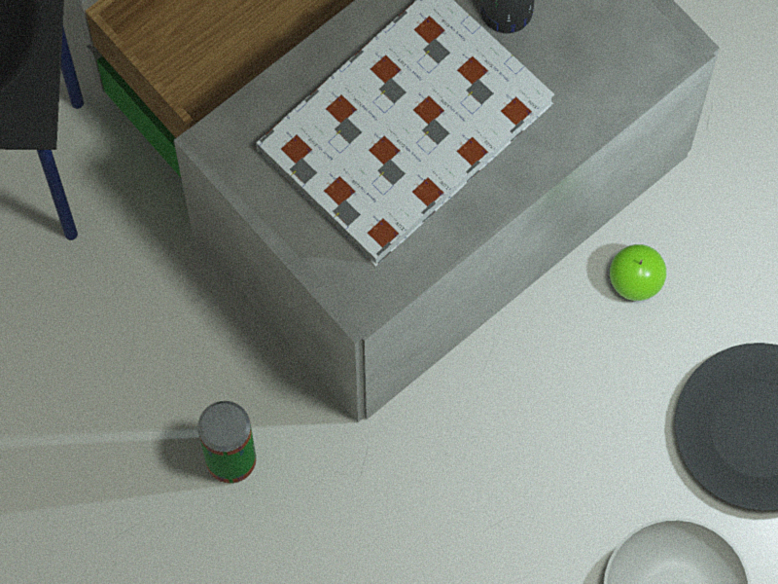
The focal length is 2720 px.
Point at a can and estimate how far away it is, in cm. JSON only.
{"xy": [227, 441], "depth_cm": 273.1}
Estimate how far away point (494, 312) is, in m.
2.907
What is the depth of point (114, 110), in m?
2.991
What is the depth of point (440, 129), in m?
2.662
